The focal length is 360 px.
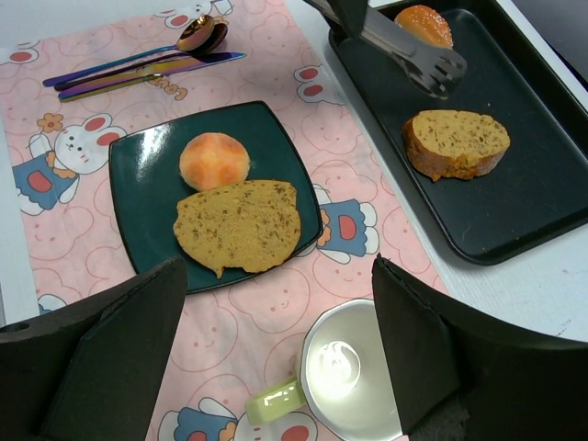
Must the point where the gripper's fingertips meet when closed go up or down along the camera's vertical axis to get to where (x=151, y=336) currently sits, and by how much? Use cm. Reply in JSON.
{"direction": "down", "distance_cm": 1.7}

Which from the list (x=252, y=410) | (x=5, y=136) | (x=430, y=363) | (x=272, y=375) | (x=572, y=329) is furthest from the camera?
(x=5, y=136)

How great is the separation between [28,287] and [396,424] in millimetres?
332

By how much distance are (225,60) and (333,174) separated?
0.196m

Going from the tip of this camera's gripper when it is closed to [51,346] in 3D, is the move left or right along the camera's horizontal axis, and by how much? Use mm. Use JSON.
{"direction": "left", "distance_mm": 37}

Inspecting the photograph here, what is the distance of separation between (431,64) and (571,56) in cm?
25.5

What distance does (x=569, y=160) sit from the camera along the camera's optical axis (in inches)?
16.18

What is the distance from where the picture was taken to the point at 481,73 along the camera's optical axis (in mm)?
450

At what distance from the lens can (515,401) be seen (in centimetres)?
5.9

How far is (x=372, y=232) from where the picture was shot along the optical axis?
367mm

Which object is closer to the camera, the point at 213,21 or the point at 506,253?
the point at 506,253

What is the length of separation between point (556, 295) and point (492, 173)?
14.2cm

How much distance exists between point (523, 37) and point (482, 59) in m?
0.051

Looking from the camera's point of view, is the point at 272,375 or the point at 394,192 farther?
the point at 394,192

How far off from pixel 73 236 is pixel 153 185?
0.093 meters

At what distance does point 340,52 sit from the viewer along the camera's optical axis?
1.399 ft

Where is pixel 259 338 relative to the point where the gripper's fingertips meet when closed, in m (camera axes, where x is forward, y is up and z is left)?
(0.174, -0.085, 0.025)

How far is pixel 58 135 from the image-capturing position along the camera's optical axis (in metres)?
0.384

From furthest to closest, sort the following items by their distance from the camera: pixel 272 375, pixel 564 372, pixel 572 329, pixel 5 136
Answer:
pixel 5 136 > pixel 572 329 > pixel 272 375 > pixel 564 372

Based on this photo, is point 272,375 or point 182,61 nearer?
point 272,375

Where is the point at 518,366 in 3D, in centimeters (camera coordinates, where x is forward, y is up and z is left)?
(5.6, -2.2, -3.5)

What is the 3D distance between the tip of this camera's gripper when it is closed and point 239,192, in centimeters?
17.3

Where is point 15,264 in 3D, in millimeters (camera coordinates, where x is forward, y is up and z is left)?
(335, -36, 263)

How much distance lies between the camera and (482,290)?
35.3 centimetres

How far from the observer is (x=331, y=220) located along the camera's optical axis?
36.9cm

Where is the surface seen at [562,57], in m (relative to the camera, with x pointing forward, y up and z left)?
(0.484, 0.229, -0.365)

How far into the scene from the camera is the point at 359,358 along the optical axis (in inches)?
12.34
